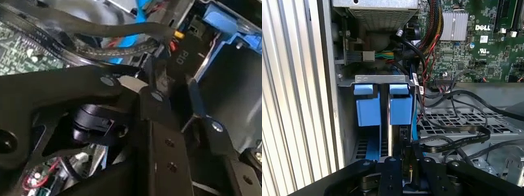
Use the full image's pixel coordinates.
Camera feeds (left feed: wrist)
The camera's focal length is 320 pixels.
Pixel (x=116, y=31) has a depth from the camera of 6.2 inches.
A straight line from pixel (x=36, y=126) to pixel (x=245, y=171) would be 2.5 inches long.
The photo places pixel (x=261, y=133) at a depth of 6.7 inches.
